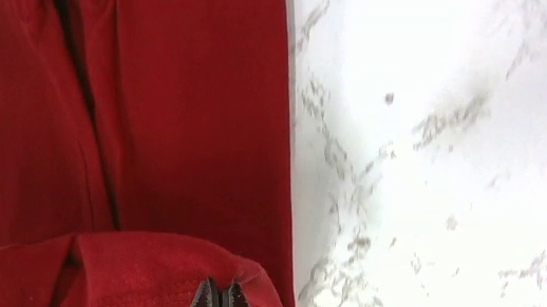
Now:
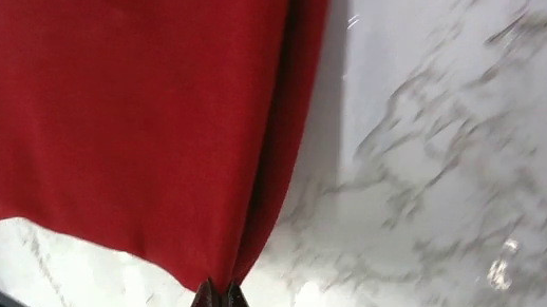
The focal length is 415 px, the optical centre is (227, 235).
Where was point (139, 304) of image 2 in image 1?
out of view
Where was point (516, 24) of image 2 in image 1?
[357, 241]
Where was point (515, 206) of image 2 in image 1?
out of view
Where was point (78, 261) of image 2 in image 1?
out of view
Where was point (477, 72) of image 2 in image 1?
[346, 259]
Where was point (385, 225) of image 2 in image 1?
out of view
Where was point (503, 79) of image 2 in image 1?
[357, 261]
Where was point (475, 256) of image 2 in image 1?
out of view
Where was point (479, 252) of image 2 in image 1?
out of view
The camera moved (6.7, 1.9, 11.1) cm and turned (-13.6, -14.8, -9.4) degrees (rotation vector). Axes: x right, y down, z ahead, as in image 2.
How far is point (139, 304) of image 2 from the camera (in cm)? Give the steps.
Same point in image 1: out of view, so can't triangulate
Estimated depth ≈ 25.6 cm
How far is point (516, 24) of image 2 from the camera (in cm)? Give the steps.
Same point in image 1: (357, 241)
Lens distortion: small
Without the rotation = (357, 241) rotated by (13.6, 14.8, 9.4) degrees = (498, 170)
Parallax in y = 170 - 24 = 146 px
Pixels from centre = 170 - 235 = -65 px
Depth = (focal length · move down - pixels from centre · move ahead) / parallax = (415 · 1.9 - (-65) · 11.1) / 146 = (788.5 - (-721.5)) / 146 = 1510 / 146 = 10.3 cm
